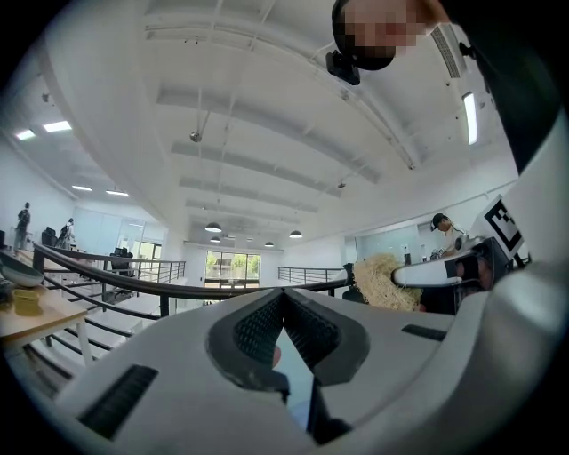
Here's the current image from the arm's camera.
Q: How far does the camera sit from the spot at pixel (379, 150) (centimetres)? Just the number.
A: 254.2
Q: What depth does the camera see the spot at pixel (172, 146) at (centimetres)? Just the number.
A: 244.0
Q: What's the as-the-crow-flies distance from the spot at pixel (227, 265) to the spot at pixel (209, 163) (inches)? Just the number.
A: 202.5
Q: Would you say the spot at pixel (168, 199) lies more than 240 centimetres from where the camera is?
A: yes
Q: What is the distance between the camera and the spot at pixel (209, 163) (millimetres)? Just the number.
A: 3177
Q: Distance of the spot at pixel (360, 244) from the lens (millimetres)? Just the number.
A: 4872
